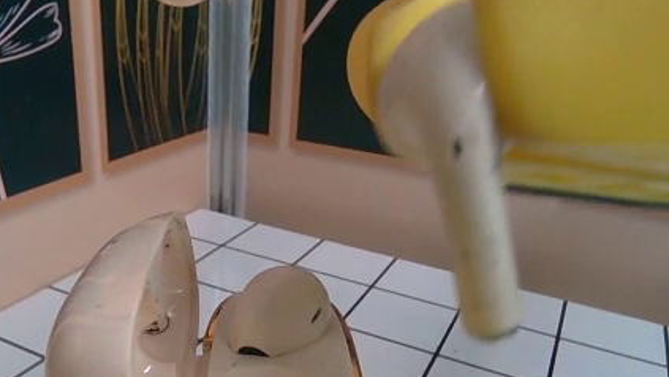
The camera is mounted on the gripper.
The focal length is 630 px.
Would moving the gripper rightward in the image take it from the lid toward the earbud seen at (x=283, y=308)?
yes

Suppose the picture is spun 180°: on which side of the lid does the earbud seen at (x=283, y=308) land, left or right?
left

